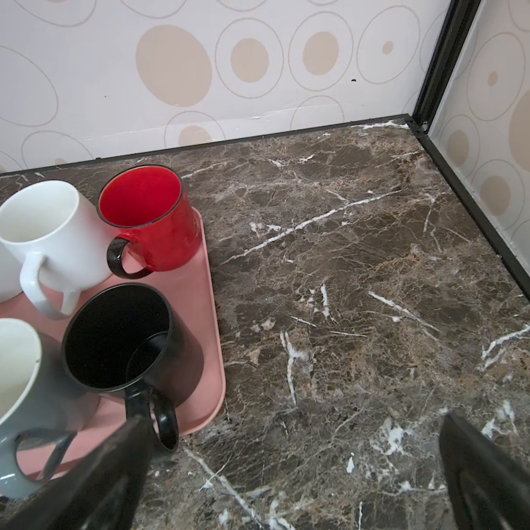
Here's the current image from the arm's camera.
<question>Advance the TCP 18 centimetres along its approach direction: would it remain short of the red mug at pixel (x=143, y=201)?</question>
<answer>yes</answer>
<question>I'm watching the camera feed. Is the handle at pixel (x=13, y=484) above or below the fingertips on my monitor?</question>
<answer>below</answer>
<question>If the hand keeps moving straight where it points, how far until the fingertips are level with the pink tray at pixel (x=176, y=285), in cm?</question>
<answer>approx. 24.2 centimetres</answer>
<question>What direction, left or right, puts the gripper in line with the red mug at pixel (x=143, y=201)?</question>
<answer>left</answer>
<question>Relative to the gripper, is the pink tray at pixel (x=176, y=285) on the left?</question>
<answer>yes</answer>
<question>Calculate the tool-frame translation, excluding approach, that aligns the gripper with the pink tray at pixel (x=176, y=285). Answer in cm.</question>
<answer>left 13.8 centimetres and down 9.4 centimetres</answer>
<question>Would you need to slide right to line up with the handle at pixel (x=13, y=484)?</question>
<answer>no</answer>
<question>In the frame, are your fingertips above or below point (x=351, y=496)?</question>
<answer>above</answer>
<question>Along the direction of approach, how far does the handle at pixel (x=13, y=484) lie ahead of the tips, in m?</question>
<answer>approx. 0.049 metres</answer>
